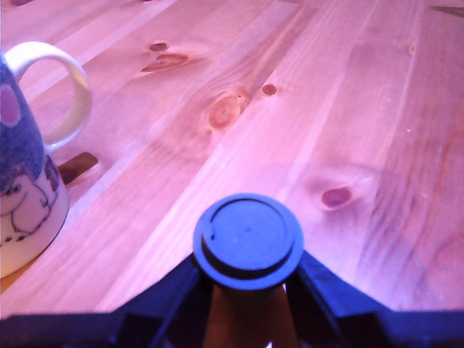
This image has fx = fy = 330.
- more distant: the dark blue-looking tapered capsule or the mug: mug
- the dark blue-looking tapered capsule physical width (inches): 1.4
